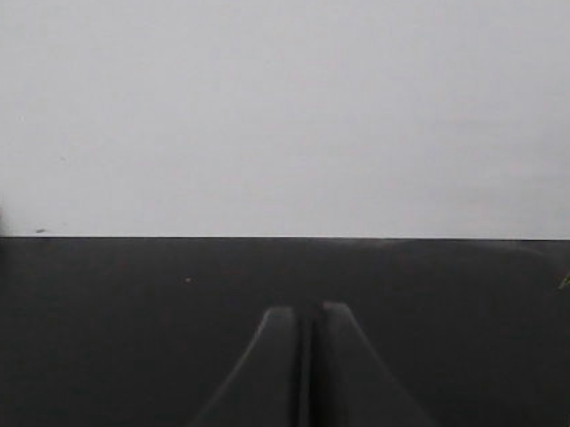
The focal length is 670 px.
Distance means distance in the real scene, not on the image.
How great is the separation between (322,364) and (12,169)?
36.56 inches

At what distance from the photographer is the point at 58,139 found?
925 millimetres

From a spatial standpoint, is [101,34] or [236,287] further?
[101,34]

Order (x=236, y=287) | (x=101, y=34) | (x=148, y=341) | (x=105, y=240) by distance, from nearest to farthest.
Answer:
(x=148, y=341)
(x=236, y=287)
(x=101, y=34)
(x=105, y=240)

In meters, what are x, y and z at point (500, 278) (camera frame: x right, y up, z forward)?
(0.275, -0.083, 0.853)

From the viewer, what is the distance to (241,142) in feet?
3.051

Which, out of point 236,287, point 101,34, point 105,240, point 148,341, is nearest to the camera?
point 148,341

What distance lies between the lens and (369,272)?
0.863m

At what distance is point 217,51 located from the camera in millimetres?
880

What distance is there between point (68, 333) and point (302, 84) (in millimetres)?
430

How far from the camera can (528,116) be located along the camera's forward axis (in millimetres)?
916

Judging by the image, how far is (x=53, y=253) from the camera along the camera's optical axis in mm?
911

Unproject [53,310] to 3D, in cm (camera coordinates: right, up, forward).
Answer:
(-25.9, -10.8, 76.6)

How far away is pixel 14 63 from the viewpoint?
887 mm

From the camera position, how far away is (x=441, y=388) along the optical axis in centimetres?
63.5

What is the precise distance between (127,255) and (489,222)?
52.1 centimetres

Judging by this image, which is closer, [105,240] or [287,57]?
[287,57]

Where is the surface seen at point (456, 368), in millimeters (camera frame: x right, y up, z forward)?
(170, -154, 669)

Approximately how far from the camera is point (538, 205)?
0.975 meters

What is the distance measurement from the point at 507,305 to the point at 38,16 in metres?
0.683

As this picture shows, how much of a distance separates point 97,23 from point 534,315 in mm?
646

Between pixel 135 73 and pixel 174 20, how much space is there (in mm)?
89

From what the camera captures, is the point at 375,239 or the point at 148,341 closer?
the point at 148,341
